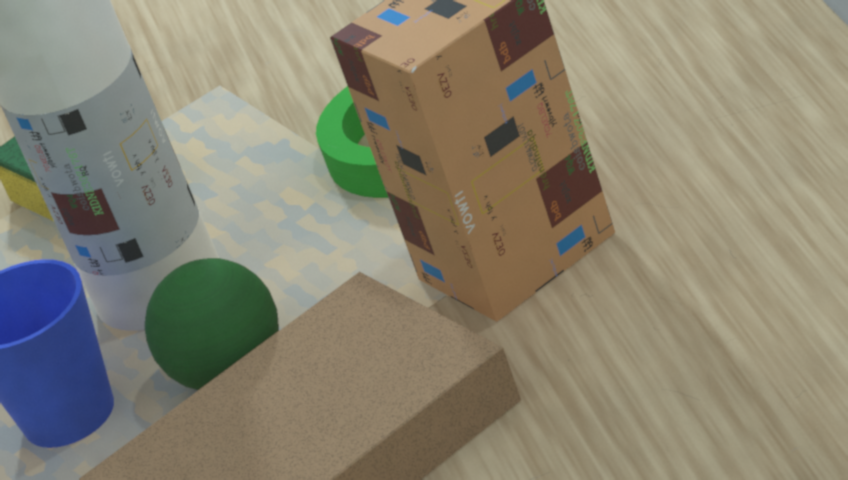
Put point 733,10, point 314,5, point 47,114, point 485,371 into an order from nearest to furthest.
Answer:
point 485,371 < point 47,114 < point 733,10 < point 314,5

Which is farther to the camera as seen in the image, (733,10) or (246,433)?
(733,10)

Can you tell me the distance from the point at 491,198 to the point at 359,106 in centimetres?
8.4

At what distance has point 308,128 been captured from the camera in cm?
154.9

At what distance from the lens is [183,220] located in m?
1.410

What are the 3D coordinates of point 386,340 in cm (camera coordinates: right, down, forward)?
(-1.9, 5.1, 129.3)

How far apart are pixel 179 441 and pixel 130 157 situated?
17.7 cm

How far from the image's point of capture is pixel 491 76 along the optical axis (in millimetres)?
1282

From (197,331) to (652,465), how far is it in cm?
25.3

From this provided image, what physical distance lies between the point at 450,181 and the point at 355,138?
23.5 centimetres

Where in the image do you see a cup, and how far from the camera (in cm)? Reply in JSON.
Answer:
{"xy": [52, 360], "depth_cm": 132.4}

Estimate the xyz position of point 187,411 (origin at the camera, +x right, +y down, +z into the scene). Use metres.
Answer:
(-0.120, 0.087, 1.294)

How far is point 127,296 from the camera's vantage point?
1.415m

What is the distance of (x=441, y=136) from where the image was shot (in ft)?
4.183

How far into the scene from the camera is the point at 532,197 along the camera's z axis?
1.326 m

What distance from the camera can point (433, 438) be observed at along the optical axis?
49.29 inches

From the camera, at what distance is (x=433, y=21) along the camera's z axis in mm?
1281

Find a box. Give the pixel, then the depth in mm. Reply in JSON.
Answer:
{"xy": [476, 144], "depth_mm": 1291}

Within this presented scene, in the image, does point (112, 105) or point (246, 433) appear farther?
point (112, 105)
